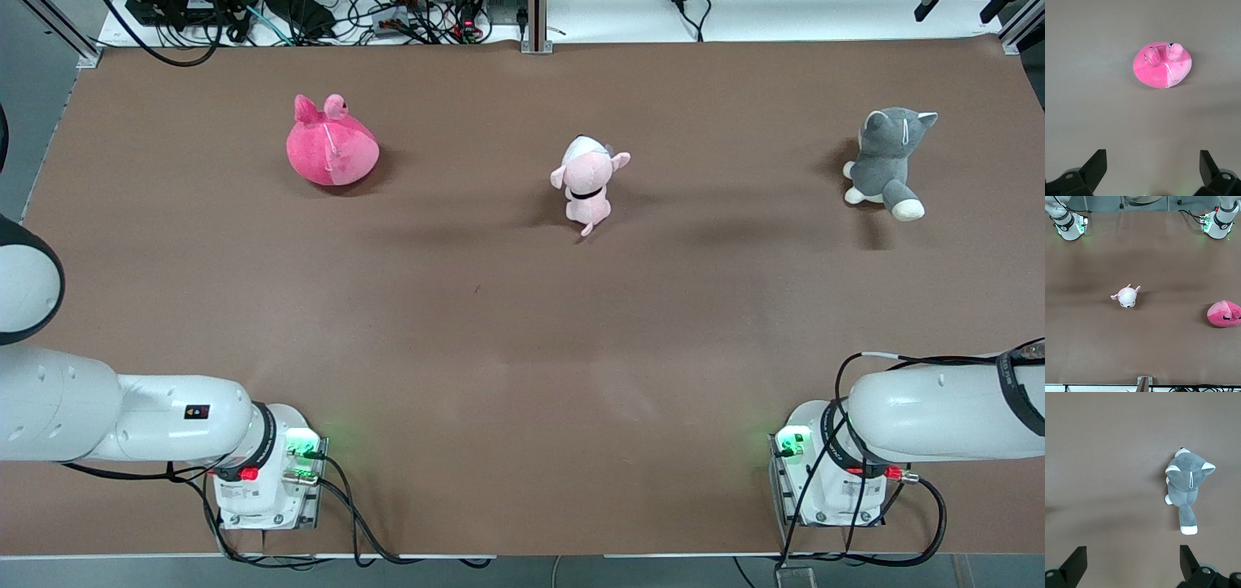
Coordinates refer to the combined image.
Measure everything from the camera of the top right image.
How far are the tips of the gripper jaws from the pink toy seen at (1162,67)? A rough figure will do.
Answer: 0.33 m
